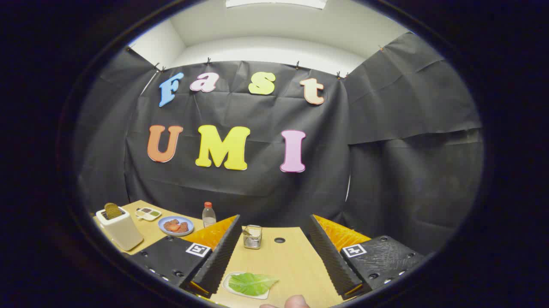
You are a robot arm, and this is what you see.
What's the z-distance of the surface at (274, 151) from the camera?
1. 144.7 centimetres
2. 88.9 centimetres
2. 88.9 centimetres
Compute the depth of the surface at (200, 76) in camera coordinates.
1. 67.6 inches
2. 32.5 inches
2. 32.5 inches
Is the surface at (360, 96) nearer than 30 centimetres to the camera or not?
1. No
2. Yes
1. No
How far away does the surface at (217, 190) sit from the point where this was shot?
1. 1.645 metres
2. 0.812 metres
2. 0.812 metres
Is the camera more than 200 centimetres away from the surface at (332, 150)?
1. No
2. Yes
1. No
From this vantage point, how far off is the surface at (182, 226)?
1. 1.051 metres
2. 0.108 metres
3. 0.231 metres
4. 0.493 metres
4. 0.493 metres
